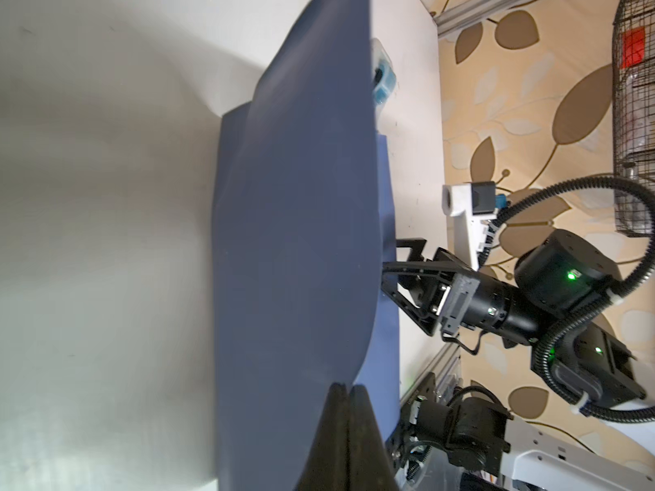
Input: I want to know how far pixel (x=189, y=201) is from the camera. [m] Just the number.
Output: 0.211
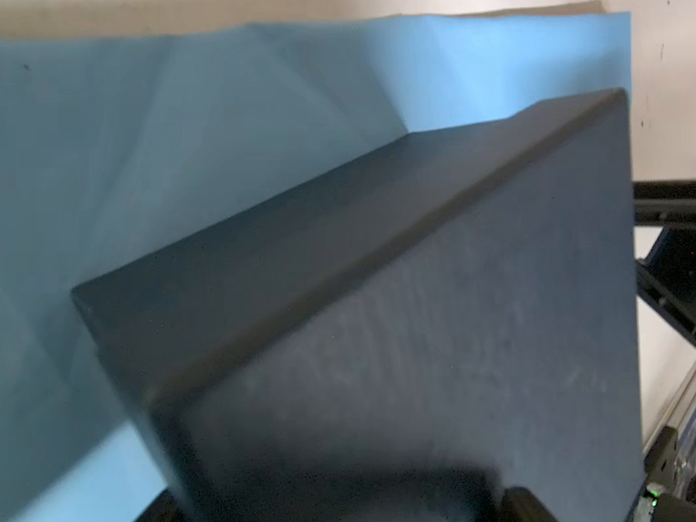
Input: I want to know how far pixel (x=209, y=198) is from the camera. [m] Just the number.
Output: 0.121
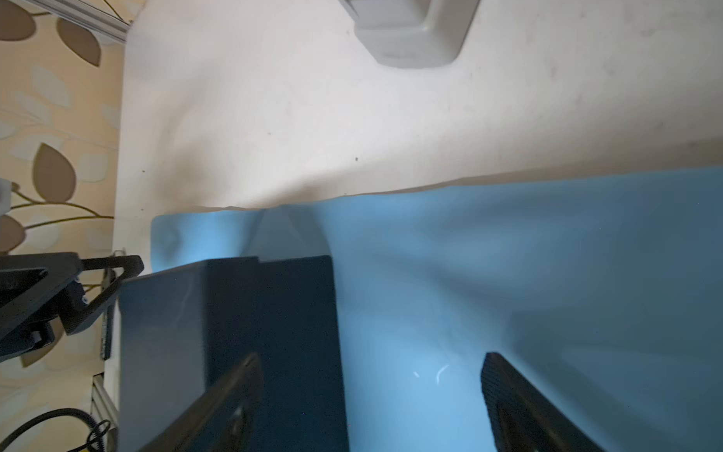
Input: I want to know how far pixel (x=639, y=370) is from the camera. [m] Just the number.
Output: 0.083
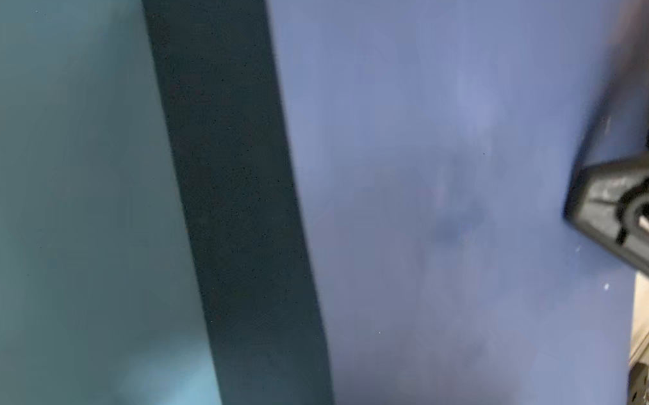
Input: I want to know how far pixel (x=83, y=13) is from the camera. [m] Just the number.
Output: 0.109
